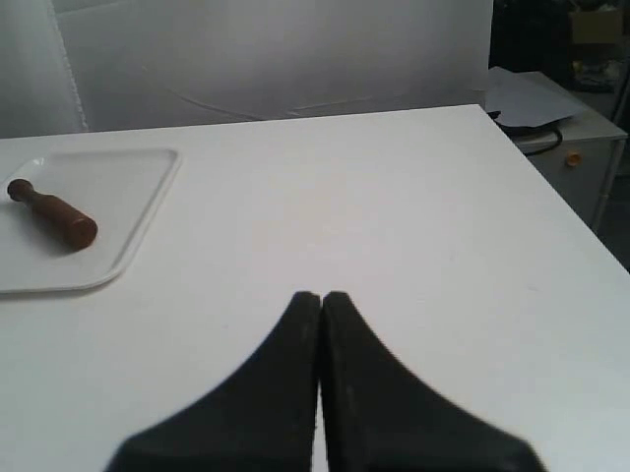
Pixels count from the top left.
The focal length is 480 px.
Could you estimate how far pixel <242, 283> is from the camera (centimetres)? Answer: Pixel <242, 283> sits about 40 cm away.
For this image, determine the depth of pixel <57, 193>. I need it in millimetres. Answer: It's about 553 mm away.
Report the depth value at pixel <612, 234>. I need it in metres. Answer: 1.11 m, roughly.
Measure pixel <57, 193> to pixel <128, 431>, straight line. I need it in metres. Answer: Straight line: 0.35 m.
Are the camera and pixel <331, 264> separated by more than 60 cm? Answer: no
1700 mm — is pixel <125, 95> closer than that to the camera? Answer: yes
